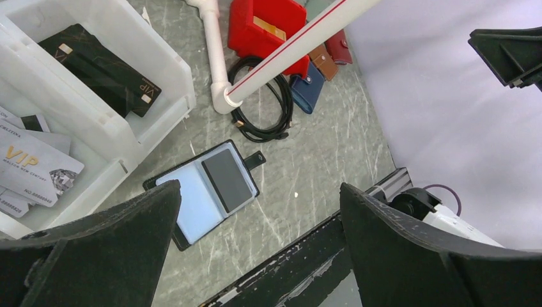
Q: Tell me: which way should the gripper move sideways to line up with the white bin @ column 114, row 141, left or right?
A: left
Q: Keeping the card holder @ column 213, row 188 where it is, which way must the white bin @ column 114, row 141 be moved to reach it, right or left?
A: right
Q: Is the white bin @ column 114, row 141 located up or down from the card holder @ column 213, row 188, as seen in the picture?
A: up
